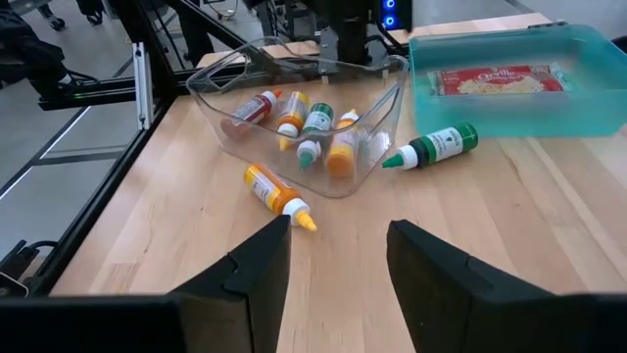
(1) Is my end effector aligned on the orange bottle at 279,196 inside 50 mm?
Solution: no
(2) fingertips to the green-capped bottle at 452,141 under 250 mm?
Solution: no
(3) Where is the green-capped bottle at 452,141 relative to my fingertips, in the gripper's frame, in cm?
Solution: right by 15.4, then down by 4.0, then forward by 27.0
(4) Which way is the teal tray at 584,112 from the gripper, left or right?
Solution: right
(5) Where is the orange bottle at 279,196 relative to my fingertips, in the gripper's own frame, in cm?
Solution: left by 4.7, then down by 8.7, then forward by 21.8
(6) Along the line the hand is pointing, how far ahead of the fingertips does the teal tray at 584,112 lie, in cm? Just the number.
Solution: 27.4
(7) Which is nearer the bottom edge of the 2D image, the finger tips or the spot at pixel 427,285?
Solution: the spot at pixel 427,285
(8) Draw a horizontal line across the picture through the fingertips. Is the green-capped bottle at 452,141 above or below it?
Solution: above
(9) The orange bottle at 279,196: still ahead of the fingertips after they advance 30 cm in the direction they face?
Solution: no
